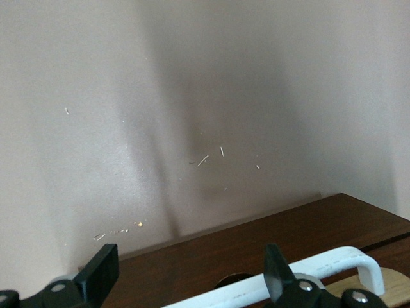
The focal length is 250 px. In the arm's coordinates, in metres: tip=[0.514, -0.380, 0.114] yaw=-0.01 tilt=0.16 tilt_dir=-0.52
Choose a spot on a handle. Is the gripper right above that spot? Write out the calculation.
Handle: at (333, 266)
Where the gripper would land: (183, 194)
Gap right in the picture ~ 0.084 m
Gap up in the picture ~ -0.003 m
Picture right, in the arm's axes = (cos(yaw), sin(yaw)) = (cos(-0.01), sin(-0.01)) = (1.000, -0.010)
Picture up, in the arm's axes = (-sin(yaw), cos(yaw)) = (0.010, 1.000)
Move = gap right * picture right + gap up * picture up = 0.084 * (1.000, -0.010) + (-0.003) * (0.010, 1.000) = (0.084, -0.004) m
Target = tip + move = (0.514, -0.380) + (0.084, -0.004) = (0.598, -0.384) m
Distance to move = sqrt(0.084**2 + (-0.004)**2) = 0.084 m
Lined up (within 0.02 m)? 0.084 >= 0.02, so no
